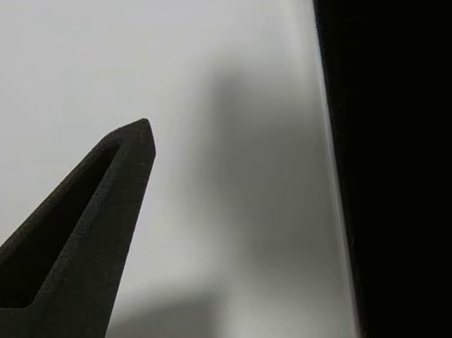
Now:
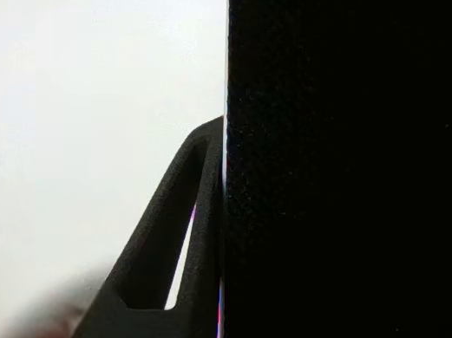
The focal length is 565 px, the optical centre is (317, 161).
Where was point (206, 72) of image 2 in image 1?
hidden
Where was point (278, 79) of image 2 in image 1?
moved
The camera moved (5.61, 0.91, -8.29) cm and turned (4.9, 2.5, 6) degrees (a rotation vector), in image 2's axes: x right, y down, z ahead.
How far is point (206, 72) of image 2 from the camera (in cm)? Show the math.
In image 1: hidden, so can't triangulate
Depth ≈ 27.4 cm
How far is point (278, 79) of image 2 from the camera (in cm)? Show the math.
In image 1: it moved, so can't triangulate
Depth ≈ 9.6 cm
